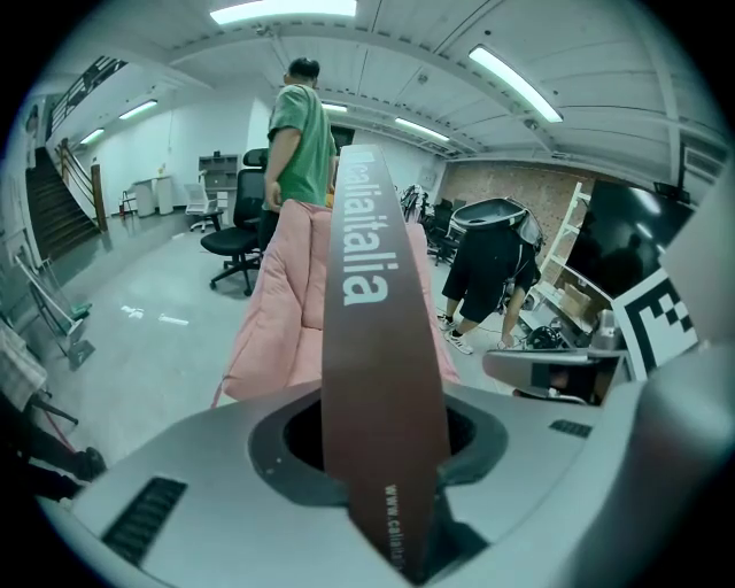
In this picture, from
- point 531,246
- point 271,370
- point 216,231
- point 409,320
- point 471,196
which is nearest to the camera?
point 409,320

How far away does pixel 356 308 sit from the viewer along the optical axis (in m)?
0.082

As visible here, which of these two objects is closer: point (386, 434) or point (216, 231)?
point (386, 434)

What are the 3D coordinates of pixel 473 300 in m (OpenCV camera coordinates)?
(0.750, 0.047, 1.166)

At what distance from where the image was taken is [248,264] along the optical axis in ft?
4.726

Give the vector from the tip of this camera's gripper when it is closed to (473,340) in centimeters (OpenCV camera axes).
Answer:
(97.7, 39.6, 139.4)

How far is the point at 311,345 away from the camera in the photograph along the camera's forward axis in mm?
575

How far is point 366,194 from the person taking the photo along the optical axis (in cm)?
11.2

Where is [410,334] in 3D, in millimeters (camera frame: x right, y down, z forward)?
(18, 18, 75)

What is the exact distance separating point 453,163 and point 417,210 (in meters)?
3.630

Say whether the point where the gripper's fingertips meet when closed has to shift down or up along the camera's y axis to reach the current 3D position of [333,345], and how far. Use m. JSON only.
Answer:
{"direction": "up", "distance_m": 0.030}

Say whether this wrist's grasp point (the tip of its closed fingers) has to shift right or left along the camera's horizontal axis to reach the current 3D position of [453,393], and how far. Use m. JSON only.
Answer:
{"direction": "right", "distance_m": 0.034}

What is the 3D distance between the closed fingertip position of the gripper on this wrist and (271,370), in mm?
376

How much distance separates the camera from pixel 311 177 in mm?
716

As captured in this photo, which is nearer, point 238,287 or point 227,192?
point 238,287

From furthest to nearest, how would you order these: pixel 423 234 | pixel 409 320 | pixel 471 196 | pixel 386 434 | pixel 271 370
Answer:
pixel 471 196 > pixel 423 234 > pixel 271 370 > pixel 409 320 > pixel 386 434

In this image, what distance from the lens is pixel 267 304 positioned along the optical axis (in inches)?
18.36

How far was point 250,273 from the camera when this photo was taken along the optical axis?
156.5 centimetres

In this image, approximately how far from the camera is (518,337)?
5.621ft

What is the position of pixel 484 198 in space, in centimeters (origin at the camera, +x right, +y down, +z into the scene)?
(257.4, -219.9, 326.6)

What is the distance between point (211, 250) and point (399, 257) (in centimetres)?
162.5

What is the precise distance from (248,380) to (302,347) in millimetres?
250

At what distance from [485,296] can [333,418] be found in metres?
1.334

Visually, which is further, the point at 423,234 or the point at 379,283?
the point at 423,234

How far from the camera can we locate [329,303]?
0.084 meters

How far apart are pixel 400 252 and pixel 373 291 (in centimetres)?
2.8

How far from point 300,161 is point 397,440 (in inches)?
36.40
